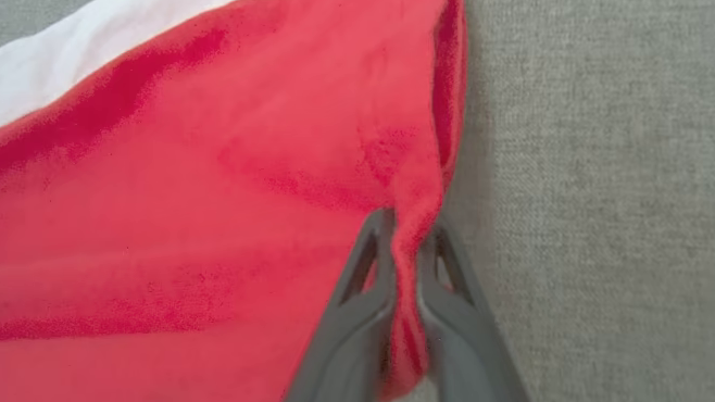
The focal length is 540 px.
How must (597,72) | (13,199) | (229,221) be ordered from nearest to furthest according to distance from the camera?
(597,72) → (229,221) → (13,199)

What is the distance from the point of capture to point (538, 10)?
0.139 m

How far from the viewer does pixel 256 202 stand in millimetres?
147

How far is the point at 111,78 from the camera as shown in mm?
176

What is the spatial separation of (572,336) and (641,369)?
1.6 centimetres

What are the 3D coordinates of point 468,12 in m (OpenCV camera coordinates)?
(0.032, -0.054, 0.148)

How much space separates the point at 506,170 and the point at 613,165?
0.025m

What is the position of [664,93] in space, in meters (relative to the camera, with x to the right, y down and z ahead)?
(0.074, -0.026, 0.119)

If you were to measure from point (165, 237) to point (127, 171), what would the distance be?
0.101ft

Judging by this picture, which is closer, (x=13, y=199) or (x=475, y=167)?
(x=475, y=167)

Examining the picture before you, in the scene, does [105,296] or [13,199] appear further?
[13,199]

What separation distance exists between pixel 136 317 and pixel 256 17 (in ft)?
0.303

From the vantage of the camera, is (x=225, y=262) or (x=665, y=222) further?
(x=225, y=262)

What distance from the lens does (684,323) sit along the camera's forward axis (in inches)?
4.20

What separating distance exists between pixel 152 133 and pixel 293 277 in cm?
7.1

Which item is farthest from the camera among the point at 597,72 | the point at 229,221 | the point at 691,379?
the point at 229,221

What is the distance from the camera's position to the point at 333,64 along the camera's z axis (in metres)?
0.145

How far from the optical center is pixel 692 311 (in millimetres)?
107

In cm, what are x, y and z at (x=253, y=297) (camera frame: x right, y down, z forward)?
(-2.6, 2.5, 14.3)

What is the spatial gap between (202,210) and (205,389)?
4.7 cm

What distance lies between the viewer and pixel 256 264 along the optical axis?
0.141 meters

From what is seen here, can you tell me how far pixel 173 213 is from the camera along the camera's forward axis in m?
0.158

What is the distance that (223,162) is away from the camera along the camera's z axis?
0.156m
